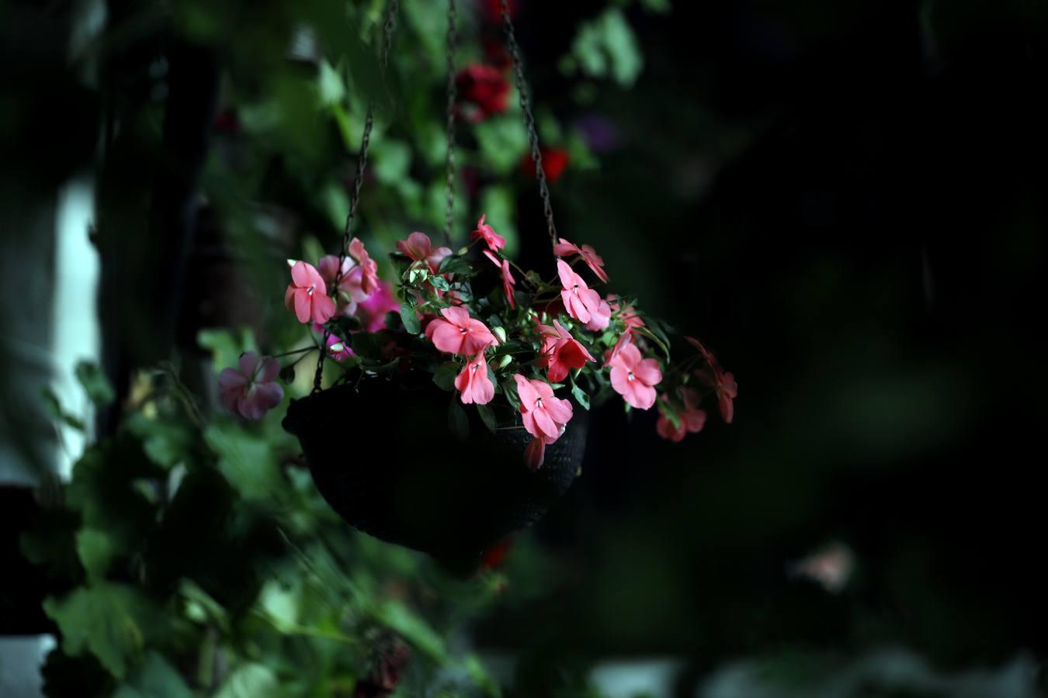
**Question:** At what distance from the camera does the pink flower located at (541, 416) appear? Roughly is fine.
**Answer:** About 135 centimetres

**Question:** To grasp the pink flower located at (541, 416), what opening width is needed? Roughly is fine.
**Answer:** About 4 centimetres

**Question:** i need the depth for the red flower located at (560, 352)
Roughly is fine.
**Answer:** About 138 centimetres

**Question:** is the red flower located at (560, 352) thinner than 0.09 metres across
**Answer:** Yes

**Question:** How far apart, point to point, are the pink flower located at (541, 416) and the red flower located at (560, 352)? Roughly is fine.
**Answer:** About 7 centimetres

